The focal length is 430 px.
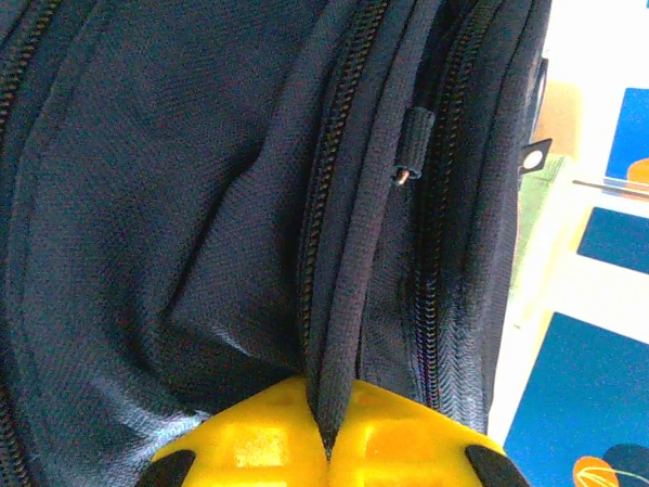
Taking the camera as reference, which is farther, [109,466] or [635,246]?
[635,246]

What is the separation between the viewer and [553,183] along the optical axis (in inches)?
22.36

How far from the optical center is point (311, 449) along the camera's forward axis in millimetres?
64

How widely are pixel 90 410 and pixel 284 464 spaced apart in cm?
5.2

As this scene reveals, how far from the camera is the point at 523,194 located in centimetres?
58.1

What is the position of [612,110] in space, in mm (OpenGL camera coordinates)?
(405, 187, -592)

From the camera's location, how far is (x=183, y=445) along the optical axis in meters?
0.065

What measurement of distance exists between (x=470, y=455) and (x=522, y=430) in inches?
30.91

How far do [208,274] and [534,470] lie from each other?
80.3 centimetres

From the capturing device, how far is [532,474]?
0.696 metres

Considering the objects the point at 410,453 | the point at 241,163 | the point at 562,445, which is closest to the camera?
the point at 410,453

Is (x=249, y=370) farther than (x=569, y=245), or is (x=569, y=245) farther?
(x=569, y=245)

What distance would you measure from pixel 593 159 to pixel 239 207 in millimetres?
812

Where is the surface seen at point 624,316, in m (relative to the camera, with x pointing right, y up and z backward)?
(0.503, -0.122, -0.708)

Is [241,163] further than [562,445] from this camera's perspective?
No

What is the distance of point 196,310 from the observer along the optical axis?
0.085 meters

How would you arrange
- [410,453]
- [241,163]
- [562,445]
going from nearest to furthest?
[410,453]
[241,163]
[562,445]

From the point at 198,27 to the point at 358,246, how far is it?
0.183 feet

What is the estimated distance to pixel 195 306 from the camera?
0.085 metres

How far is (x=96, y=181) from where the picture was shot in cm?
8.3

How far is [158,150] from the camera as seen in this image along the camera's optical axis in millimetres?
85

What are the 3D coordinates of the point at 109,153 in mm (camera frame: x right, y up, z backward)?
(-42, 18, -83)

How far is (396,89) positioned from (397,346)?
0.057m
